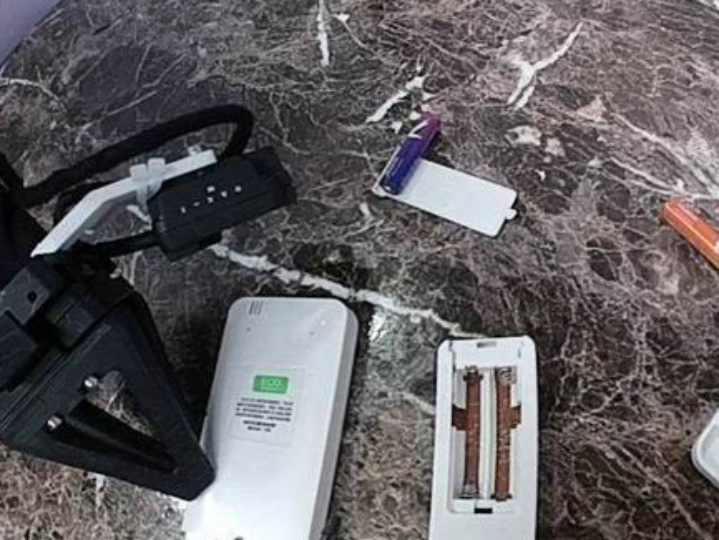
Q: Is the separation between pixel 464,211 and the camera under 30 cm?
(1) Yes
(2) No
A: (1) Yes
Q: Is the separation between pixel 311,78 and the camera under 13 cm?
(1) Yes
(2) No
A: (2) No
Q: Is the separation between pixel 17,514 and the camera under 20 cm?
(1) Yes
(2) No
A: (2) No
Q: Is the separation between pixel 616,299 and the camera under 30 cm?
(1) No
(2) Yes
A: (2) Yes
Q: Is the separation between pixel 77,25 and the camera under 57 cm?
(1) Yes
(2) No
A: (1) Yes
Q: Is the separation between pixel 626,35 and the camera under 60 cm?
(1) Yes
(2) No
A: (1) Yes
